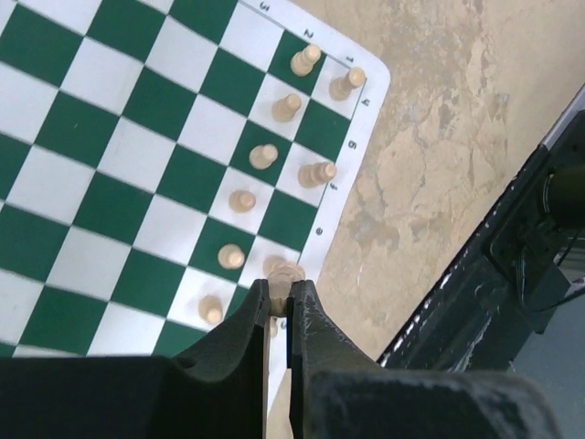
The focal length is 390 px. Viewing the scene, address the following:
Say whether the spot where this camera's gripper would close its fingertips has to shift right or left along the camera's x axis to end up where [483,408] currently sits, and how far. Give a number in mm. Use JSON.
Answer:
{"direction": "right", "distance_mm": 17}

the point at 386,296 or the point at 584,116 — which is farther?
the point at 584,116

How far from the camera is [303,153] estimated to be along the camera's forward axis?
295mm

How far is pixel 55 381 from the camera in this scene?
0.033 meters

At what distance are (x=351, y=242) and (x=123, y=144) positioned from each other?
176 millimetres

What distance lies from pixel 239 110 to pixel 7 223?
0.157 metres

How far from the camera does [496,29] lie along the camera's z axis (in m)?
0.359

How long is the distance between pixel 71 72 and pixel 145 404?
266mm

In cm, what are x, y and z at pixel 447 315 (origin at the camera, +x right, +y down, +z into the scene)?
(13.6, 8.4, 33.6)

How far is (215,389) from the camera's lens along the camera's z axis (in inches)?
1.71

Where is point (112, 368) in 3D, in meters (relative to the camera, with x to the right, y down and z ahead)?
(-0.015, 0.013, 0.034)

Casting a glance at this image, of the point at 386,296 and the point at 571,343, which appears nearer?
the point at 386,296

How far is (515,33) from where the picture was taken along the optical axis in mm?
366

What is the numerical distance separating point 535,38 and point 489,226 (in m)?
0.195

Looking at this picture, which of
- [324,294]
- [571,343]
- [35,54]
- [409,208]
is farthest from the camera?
[571,343]

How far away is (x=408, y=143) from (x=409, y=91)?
0.044m

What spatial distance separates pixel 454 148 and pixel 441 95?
0.156 feet

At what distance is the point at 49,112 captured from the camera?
0.240 metres

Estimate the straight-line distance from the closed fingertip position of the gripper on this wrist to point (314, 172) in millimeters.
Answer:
136

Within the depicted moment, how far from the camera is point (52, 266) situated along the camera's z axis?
0.789 ft

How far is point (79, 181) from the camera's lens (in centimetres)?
24.5

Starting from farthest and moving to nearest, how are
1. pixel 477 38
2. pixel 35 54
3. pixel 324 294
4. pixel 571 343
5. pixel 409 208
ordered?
pixel 571 343 > pixel 477 38 > pixel 409 208 > pixel 324 294 > pixel 35 54

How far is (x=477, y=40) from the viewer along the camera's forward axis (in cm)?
35.1

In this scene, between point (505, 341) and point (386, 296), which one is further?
point (505, 341)

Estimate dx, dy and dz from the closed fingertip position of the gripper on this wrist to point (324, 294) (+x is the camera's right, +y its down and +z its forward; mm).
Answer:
(27, 31, 154)

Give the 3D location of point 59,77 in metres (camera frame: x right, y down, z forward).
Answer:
(-0.140, -0.086, 0.242)

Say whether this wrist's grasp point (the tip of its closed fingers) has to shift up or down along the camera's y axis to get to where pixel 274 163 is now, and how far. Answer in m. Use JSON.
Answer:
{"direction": "up", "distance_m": 0.067}
